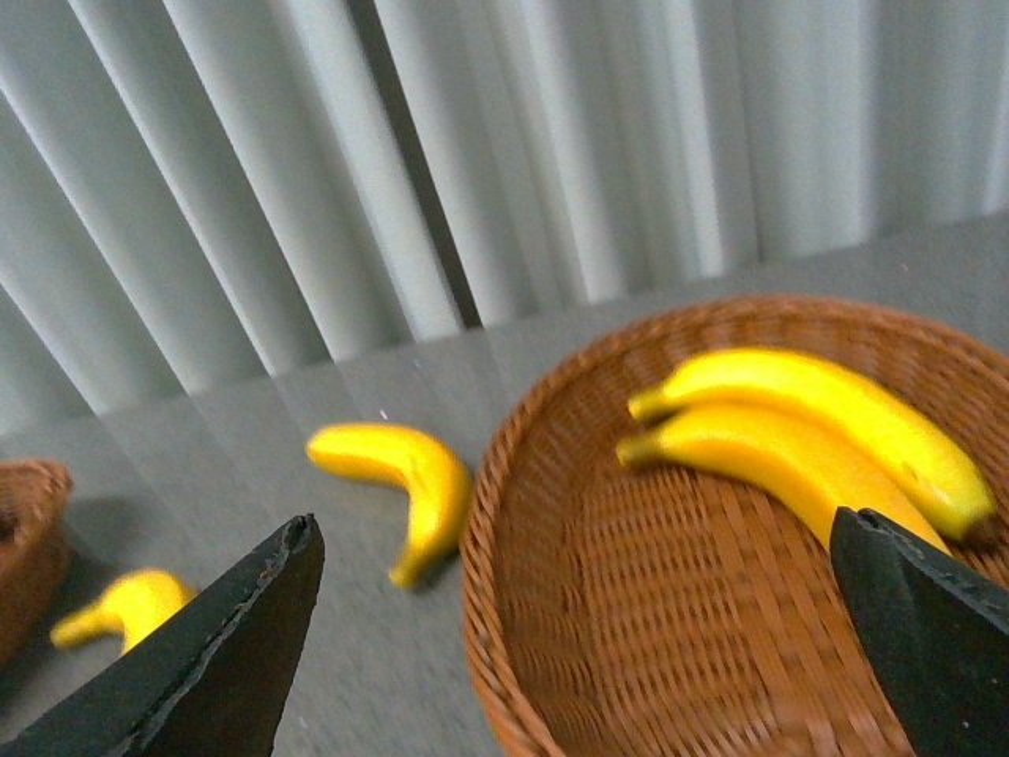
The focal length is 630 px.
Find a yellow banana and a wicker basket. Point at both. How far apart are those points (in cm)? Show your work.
Yellow banana: at (765, 448), depth ≈ 30.4 cm
Wicker basket: at (656, 611), depth ≈ 28.3 cm
Difference across the image ≈ 9.2 cm
Depth difference = 30.4 - 28.3 = 2.1 cm
Straight-line distance = sqrt(difference across the image^2 + depth difference^2) = sqrt(9.2^2 + 2.1^2) = 9.4 cm
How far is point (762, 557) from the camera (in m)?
0.292
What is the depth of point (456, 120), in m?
0.560
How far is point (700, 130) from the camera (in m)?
0.552
